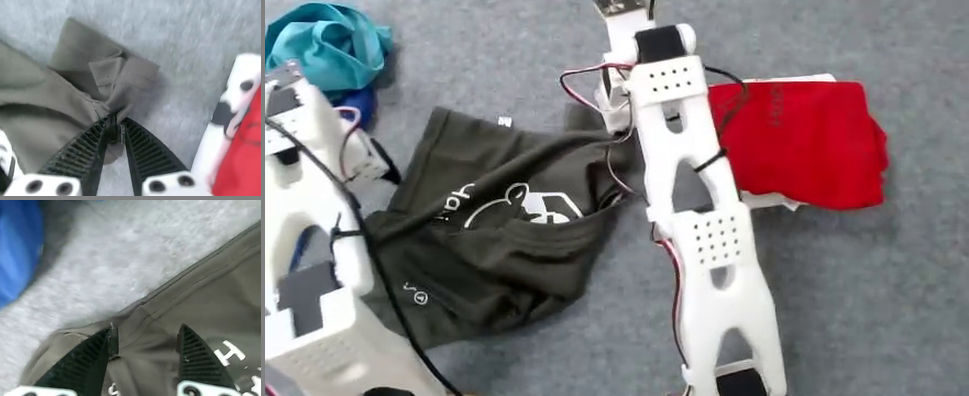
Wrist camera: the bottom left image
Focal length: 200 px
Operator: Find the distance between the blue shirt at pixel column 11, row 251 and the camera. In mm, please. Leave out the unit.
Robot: 129
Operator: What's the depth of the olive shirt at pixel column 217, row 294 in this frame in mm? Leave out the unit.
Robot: 154
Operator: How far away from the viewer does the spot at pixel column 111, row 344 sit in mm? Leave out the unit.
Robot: 119
